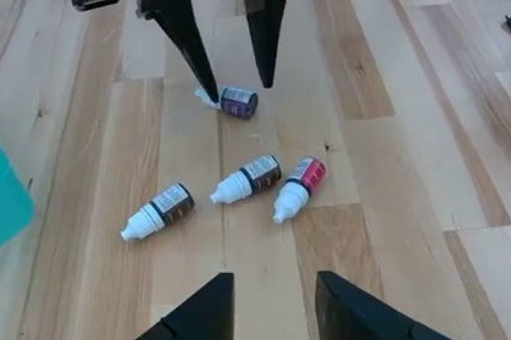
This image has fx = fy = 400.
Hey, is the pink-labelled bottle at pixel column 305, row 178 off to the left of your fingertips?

No.

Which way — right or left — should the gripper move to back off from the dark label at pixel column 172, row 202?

Right.

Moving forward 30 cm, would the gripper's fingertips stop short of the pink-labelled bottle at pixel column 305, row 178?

No.

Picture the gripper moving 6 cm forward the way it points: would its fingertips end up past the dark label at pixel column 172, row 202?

No.

